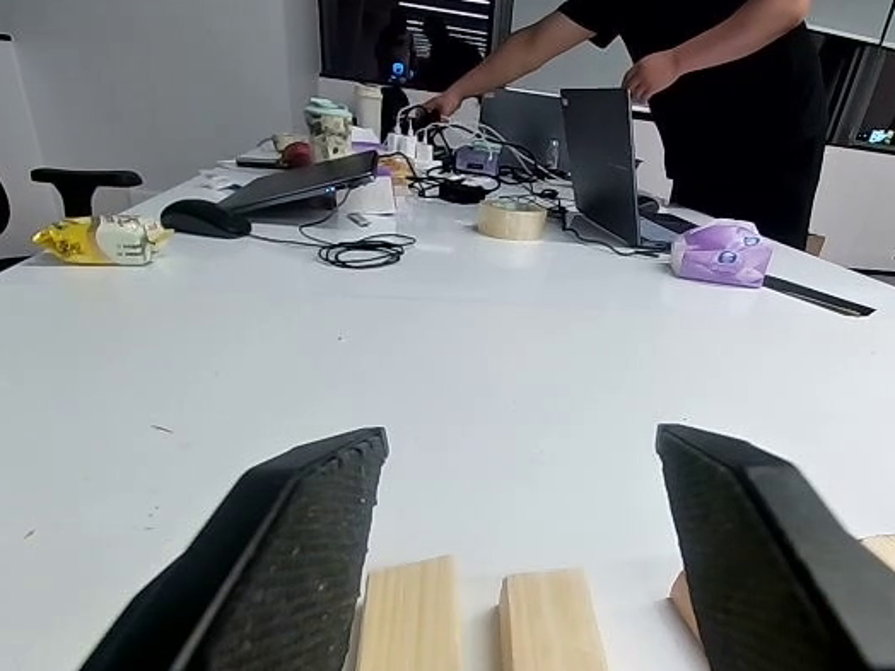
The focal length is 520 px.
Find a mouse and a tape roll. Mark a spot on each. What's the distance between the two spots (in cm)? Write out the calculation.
Mouse: pixel (202, 217), depth ~ 63.4 cm
Tape roll: pixel (516, 221), depth ~ 81.1 cm
Offset across the image ~ 39.1 cm
Depth offset = 81.1 - 63.4 = 17.7 cm
Straight-line distance = sqrt(offset across the image**2 + depth offset**2) = sqrt(39.1**2 + 17.7**2) = 42.9 cm
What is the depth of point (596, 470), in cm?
30.8
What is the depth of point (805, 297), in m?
0.700
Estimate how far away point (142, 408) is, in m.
0.307
